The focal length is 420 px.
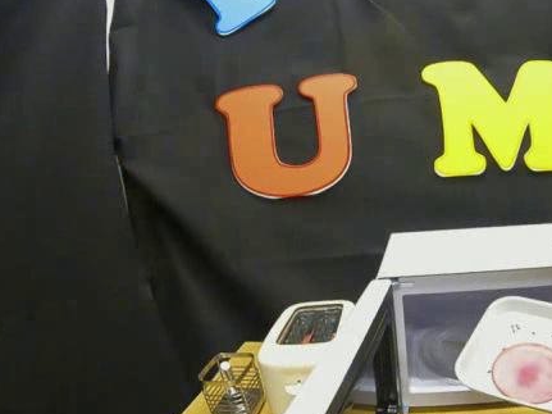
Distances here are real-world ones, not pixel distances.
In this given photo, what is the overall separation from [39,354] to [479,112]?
1.115 metres

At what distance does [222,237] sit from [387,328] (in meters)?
0.548

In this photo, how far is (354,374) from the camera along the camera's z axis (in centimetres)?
30.3

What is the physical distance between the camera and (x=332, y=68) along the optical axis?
0.881 metres

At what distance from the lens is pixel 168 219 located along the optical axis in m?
0.973

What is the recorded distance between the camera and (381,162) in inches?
33.86

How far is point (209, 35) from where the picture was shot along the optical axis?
0.945 m

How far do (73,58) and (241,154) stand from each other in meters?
0.538

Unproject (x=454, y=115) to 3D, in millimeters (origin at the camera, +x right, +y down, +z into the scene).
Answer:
(374, -241, 820)

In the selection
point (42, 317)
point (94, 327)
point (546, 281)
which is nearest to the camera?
point (546, 281)

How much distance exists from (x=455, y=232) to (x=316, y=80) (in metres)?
0.488

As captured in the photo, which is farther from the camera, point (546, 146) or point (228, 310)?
point (228, 310)

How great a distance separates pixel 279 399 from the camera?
0.488 meters

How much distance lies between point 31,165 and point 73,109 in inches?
7.46

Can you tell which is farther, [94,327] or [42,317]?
[94,327]

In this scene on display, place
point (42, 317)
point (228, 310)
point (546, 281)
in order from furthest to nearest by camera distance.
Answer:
point (228, 310) → point (42, 317) → point (546, 281)

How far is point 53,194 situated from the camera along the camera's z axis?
82.1 cm

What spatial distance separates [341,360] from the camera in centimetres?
30.7

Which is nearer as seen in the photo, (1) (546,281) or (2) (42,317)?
(1) (546,281)

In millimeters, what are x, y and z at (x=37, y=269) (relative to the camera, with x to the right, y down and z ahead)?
(-517, 120, 763)

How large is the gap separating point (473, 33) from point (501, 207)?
1.538 ft

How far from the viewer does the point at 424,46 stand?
32.64 inches

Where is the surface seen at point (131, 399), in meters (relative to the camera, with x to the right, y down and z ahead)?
(-0.378, 0.499, 0.852)
